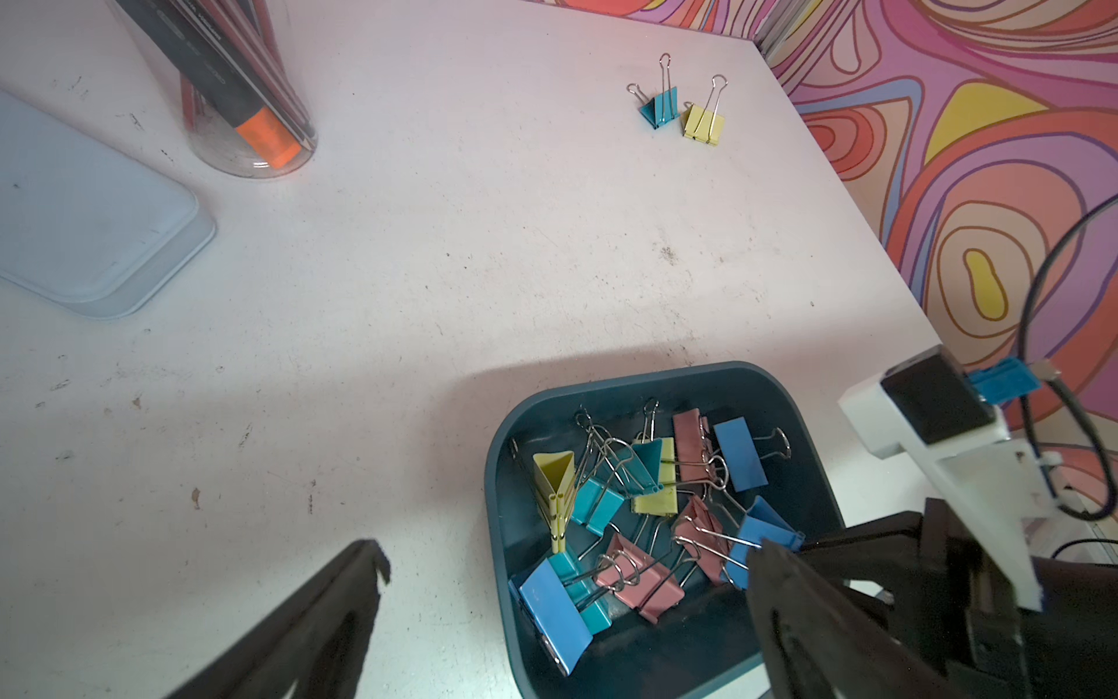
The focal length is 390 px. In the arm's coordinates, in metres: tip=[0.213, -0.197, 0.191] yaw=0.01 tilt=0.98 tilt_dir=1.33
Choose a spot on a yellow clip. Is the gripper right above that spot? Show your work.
Yellow clip: pixel (553, 474)
Where the gripper would land: (465, 558)
Error right in the picture ≈ 0.041 m
Error up in the picture ≈ 0.043 m
Picture right, in the arm's axes = (cos(yaw), sin(yaw)) = (cos(0.01), sin(0.01)) = (1.000, 0.010)
Picture up, in the arm's axes = (-sin(yaw), cos(yaw)) = (-0.010, 1.000)
Move = error right × picture right + error up × picture up = 0.041 × (1.000, 0.010) + 0.043 × (-0.010, 1.000) = (0.041, 0.043) m
Target = tip + move = (0.213, -0.197) + (0.041, 0.043) = (0.254, -0.154) m
Length of the move = √(0.041² + 0.043²) = 0.059 m
Lined up (within 0.02 m)? 0.059 ≥ 0.02, so no
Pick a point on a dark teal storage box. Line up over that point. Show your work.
Dark teal storage box: pixel (673, 659)
Where the gripper would land: (465, 558)
Error right in the picture ≈ 0.122 m
Error up in the picture ≈ -0.051 m
Picture right, in the arm's axes = (cos(yaw), sin(yaw)) = (cos(0.01), sin(0.01)) = (1.000, 0.010)
Picture up, in the arm's axes = (-sin(yaw), cos(yaw)) = (-0.010, 1.000)
Move = error right × picture right + error up × picture up = 0.122 × (1.000, 0.010) + (-0.051) × (-0.010, 1.000) = (0.123, -0.050) m
Target = tip + move = (0.213, -0.197) + (0.123, -0.050) = (0.336, -0.247) m
Length of the move = √(0.123² + (-0.050)²) = 0.133 m
Lined up before the move (within 0.02 m)? 0.133 ≥ 0.02, so no
